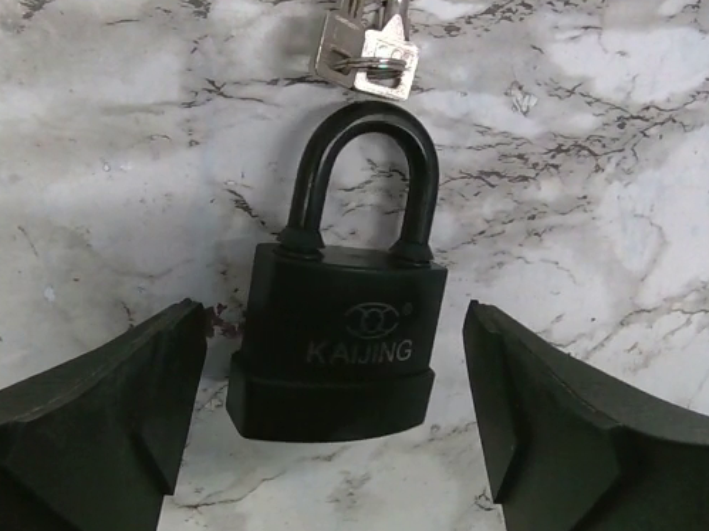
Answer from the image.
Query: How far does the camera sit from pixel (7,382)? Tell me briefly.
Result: I'd say 14.3 cm.
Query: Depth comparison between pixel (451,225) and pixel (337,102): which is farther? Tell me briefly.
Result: Pixel (451,225), I'd say.
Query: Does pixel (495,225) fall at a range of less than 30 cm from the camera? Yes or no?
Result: yes
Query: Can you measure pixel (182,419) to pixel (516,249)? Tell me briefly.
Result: Roughly 11.7 cm in a straight line.
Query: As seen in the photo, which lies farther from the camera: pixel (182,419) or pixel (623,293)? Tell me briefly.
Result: I think pixel (623,293).
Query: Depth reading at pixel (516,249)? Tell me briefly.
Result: Estimated at 18.7 cm.
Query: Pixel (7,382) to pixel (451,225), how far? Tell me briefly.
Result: roughly 13.0 cm
